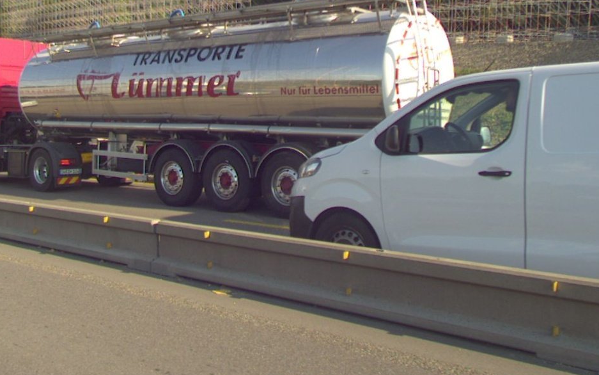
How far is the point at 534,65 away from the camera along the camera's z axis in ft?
16.0

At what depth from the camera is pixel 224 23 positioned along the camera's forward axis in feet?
37.4

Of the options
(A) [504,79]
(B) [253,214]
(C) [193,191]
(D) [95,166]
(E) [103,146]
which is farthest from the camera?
(E) [103,146]

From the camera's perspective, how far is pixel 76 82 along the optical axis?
13.2 m

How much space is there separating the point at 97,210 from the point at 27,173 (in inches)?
177

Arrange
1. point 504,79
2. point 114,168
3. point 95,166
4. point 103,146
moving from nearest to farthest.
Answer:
point 504,79
point 114,168
point 95,166
point 103,146

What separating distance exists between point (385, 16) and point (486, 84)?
184 inches

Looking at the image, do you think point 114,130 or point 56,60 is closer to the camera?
point 114,130

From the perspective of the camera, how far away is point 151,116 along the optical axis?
40.0 ft

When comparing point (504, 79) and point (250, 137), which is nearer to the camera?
point (504, 79)

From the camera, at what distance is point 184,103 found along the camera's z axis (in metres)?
11.5

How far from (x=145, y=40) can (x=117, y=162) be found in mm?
2640

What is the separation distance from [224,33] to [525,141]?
305 inches

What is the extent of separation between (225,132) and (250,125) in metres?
0.53

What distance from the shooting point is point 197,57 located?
1130 centimetres

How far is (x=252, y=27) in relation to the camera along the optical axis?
1126 cm

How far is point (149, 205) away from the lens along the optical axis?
1177 centimetres

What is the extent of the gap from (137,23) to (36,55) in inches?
157

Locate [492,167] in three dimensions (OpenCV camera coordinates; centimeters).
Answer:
(141, -15, 488)

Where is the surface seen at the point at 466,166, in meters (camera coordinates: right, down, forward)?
(1.26, -0.16, 4.99)

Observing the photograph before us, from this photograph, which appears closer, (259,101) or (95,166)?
(259,101)

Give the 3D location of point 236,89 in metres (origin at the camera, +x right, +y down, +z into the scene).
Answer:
(-1.06, -1.61, 10.68)

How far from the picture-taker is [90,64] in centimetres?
1302
